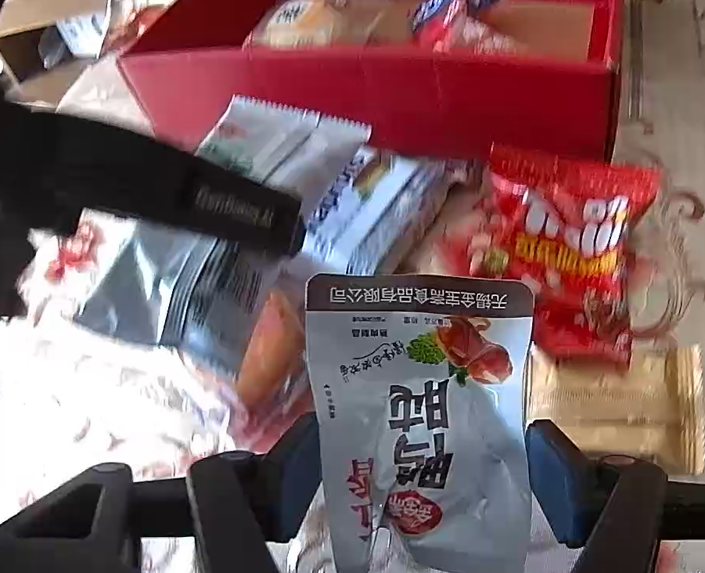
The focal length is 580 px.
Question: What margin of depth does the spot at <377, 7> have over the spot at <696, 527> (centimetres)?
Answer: It's 28.5 centimetres farther away.

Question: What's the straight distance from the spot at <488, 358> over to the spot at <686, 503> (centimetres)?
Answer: 7.0 centimetres

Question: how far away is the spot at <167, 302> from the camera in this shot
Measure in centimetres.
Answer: 19.5 centimetres or so.

